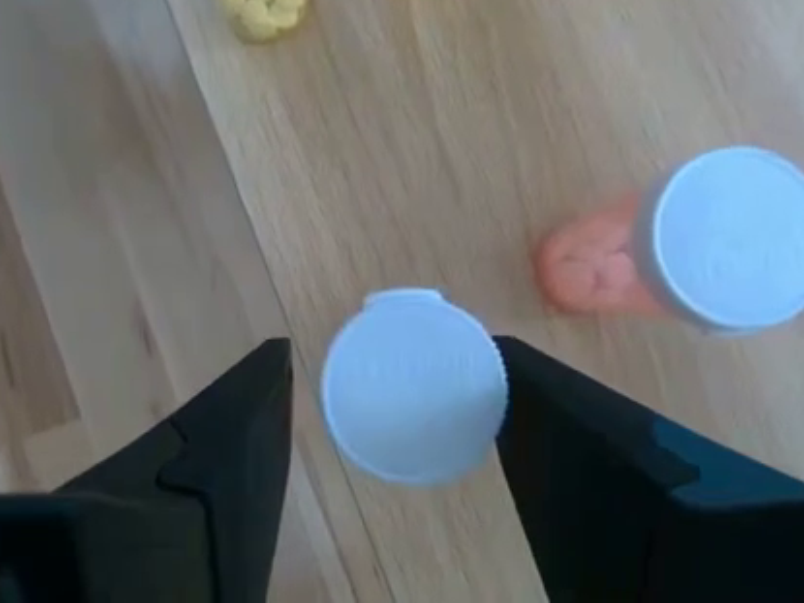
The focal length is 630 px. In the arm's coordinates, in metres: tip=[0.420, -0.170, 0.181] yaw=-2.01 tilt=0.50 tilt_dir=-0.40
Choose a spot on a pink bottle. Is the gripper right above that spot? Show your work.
Pink bottle: at (415, 386)
Going straight down, the gripper lands at: (401, 362)
Offset right in the image ≈ 0.000 m
Offset up in the image ≈ -0.003 m
Image right, in the arm's axes = (cos(yaw), sin(yaw)) = (cos(-2.01), sin(-2.01)) = (-0.425, -0.905)
Image up, in the arm's axes = (-sin(yaw), cos(yaw)) = (0.905, -0.425)
Move = offset right * image right + offset up * image up = 0.000 * (-0.425, -0.905) + (-0.003) * (0.905, -0.425) = (-0.003, 0.001) m
Target = tip + move = (0.420, -0.170) + (-0.003, 0.001) = (0.417, -0.169) m
Length of the move = sqrt((-0.003)^2 + 0.001^2) = 0.003 m
Lined up (within 0.02 m)? 0.003 < 0.02, so yes
